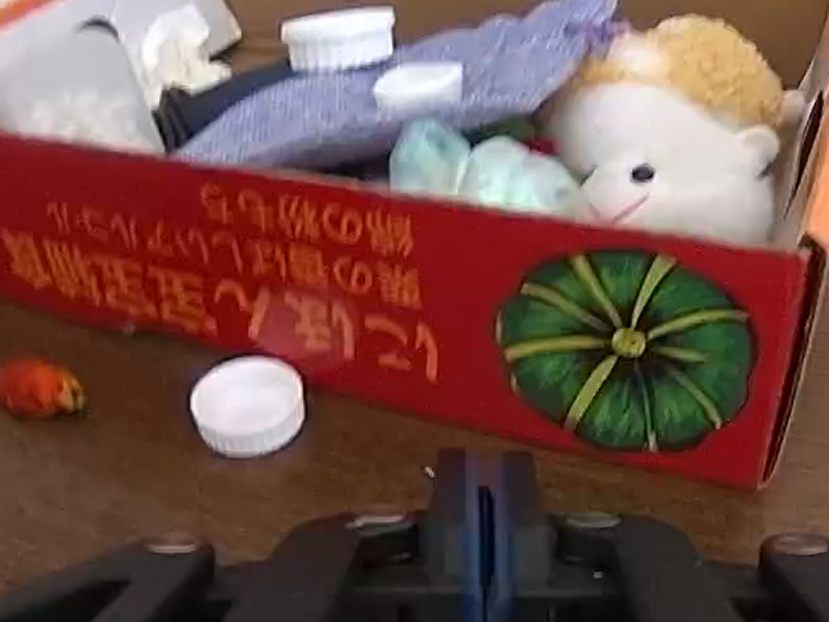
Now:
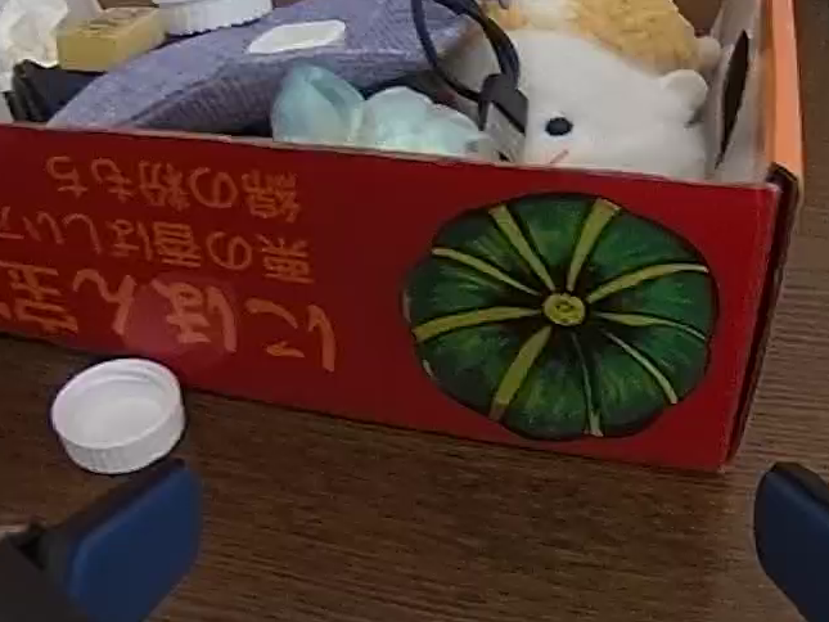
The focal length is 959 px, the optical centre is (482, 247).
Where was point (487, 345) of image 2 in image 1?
[564, 367]
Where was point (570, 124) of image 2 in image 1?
[652, 172]
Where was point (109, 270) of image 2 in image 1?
[248, 284]
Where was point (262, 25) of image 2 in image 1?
[386, 66]
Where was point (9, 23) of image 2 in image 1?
[155, 43]
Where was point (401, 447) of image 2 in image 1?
[488, 449]
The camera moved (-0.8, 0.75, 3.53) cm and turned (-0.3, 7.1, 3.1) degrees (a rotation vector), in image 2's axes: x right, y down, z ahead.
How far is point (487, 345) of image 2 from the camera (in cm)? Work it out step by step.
Match in image 1: (564, 367)
Lens distortion: small
Without the rotation = (564, 367) rotated by (0.3, -7.1, -3.1) degrees = (451, 360)
Disparity in x = 451 - 487 = -36 px
Pixels from centre = 451 - 482 = -31 px
Depth = (focal length * move right - pixels from centre * move ahead) / disparity = (959 * (-0.8) - (-31) * 3.53) / (-36) = (-767.2 - (-109.43)) / (-36) = -657.77 / (-36) = 18.3 cm
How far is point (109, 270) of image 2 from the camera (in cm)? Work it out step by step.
Match in image 1: (248, 284)
Lens distortion: too large to triangulate
Depth ≈ 20.1 cm
